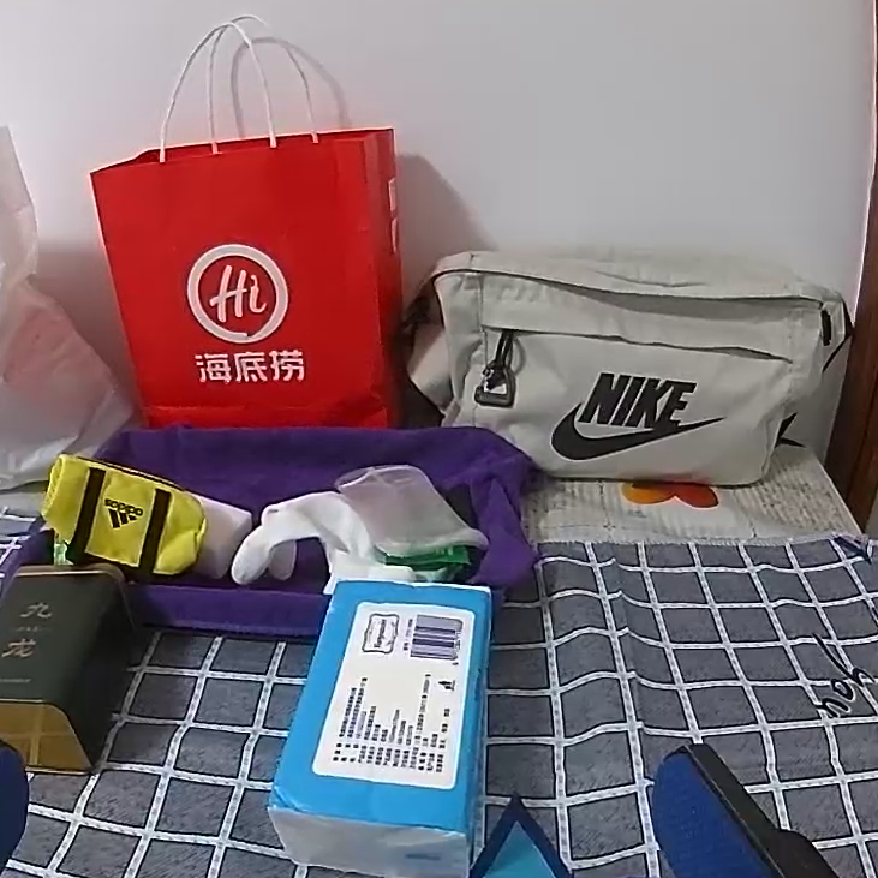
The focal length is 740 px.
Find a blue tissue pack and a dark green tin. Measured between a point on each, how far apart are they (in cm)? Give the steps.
Blue tissue pack: pixel (388, 727), depth ~ 33.7 cm
Dark green tin: pixel (46, 667), depth ~ 37.6 cm
Difference across the image ~ 18.4 cm
Depth difference = 37.6 - 33.7 = 3.9 cm
Total distance = sqrt(difference across the image**2 + depth difference**2) = sqrt(18.4**2 + 3.9**2) = 18.8 cm
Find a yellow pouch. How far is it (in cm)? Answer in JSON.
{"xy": [124, 519], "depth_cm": 47.2}
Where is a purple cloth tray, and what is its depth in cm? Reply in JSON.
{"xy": [208, 613], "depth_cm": 46.3}
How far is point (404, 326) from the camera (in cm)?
64.7
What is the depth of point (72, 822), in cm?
36.6
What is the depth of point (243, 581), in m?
0.50
